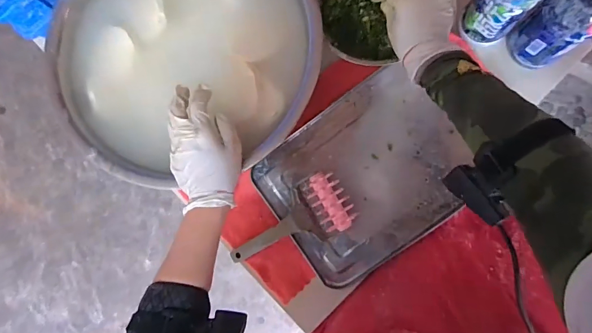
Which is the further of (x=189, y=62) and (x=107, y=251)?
(x=107, y=251)

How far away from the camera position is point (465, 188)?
1.285 feet

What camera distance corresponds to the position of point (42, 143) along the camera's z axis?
141.9 cm

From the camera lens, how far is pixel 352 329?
0.50 metres

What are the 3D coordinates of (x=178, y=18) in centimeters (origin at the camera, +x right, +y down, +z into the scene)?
(-17.0, -21.4, 53.2)

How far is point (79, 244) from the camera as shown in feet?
4.54

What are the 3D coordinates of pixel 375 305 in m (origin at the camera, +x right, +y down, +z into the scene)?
(0.108, 0.190, 0.504)

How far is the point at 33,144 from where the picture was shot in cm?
142.2

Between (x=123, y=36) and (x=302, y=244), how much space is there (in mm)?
399

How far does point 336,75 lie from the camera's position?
0.56 metres

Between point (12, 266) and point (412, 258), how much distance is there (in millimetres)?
1671

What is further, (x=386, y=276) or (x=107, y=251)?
(x=107, y=251)

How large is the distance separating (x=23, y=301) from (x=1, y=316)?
0.557 ft

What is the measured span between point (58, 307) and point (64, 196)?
432mm

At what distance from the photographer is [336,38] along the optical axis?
0.55 m

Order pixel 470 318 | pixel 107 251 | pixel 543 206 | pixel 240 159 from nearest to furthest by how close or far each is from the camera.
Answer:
pixel 543 206 → pixel 240 159 → pixel 470 318 → pixel 107 251

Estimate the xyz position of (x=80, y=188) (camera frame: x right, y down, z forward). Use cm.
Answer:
(-78.8, 7.9, 134.3)

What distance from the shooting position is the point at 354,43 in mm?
551

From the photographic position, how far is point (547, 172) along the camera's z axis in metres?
0.30

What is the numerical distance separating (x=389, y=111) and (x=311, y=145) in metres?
0.13

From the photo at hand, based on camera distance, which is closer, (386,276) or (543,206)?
(543,206)

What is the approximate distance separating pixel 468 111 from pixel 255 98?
0.864 ft

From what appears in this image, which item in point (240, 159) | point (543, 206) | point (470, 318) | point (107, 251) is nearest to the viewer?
point (543, 206)
